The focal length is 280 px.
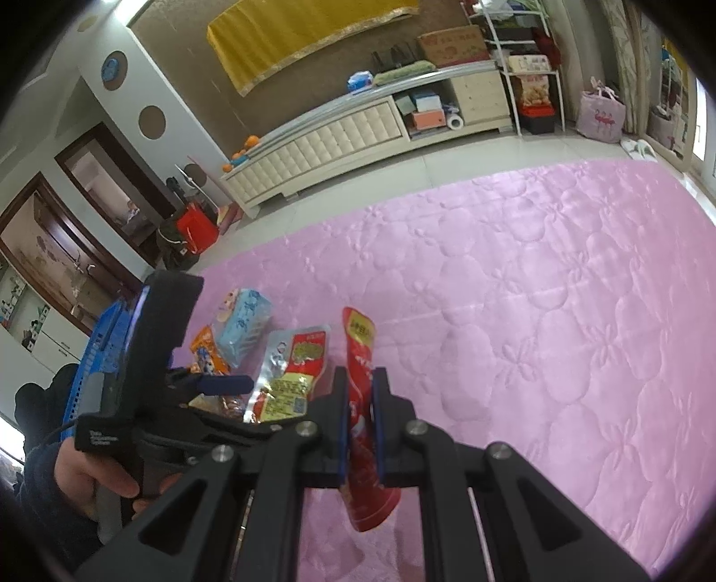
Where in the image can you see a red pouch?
(365, 430)

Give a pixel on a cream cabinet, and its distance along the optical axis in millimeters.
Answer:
(336, 139), 1250 millimeters

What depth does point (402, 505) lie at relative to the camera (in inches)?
5.53

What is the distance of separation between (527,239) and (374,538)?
0.892ft

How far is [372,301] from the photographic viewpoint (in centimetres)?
25.0

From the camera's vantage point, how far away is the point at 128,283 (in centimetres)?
220.5

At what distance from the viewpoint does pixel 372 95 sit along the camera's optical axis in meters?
1.037

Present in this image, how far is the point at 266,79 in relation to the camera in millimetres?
1178

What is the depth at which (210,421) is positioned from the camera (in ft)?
0.387

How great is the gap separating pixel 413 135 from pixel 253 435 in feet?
4.933

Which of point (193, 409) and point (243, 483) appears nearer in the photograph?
point (243, 483)

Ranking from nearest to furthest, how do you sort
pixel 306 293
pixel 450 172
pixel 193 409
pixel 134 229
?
pixel 193 409 < pixel 306 293 < pixel 450 172 < pixel 134 229

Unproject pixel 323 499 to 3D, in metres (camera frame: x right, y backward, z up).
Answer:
(-0.026, -0.162, -0.143)

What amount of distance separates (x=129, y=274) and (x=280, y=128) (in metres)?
2.260

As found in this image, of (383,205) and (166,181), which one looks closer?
(383,205)

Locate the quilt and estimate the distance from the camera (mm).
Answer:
(537,314), 174 mm

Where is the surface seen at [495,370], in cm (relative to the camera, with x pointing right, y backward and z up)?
(9.3, -16.7, -4.6)

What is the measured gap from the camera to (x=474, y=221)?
0.831 ft

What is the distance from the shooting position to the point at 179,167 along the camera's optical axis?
63.20 inches

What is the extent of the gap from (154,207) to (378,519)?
4023mm
